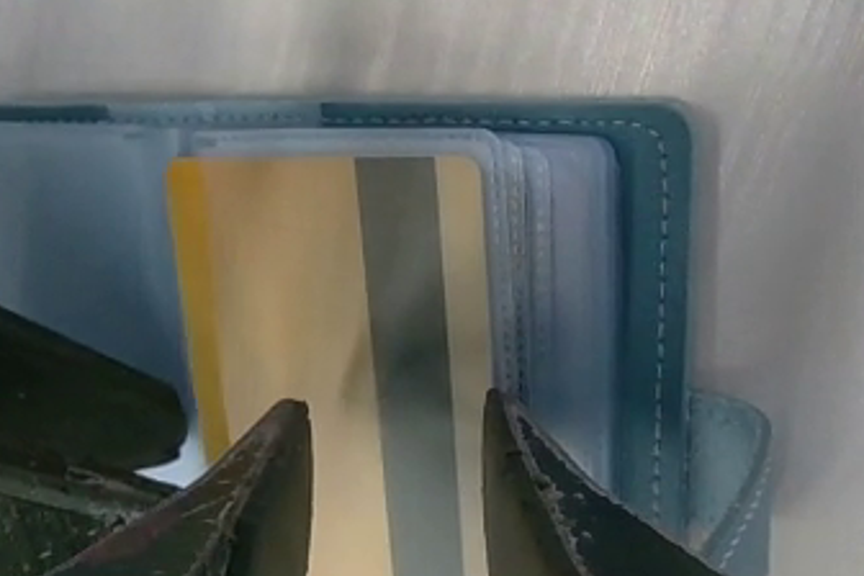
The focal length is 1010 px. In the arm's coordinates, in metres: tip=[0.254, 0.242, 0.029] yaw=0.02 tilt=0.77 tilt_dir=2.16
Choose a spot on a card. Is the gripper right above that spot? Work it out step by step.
Card: at (330, 268)
Going straight down, the gripper lands at: (427, 401)
Error right in the image ~ -0.016 m
Error up in the image ~ 0.019 m
Image right, in the arm's axes = (cos(yaw), sin(yaw)) = (cos(0.02), sin(0.02)) = (1.000, 0.020)
Image up, in the arm's axes = (-sin(yaw), cos(yaw)) = (-0.020, 1.000)
Move = error right * image right + error up * image up = -0.016 * (1.000, 0.020) + 0.019 * (-0.020, 1.000) = (-0.016, 0.019) m
Goal = tip + move = (0.254, 0.242) + (-0.016, 0.019) = (0.238, 0.261) m
Distance to move = sqrt((-0.016)**2 + 0.019**2) = 0.025 m
Lined up (within 0.02 m)? 0.025 >= 0.02, so no
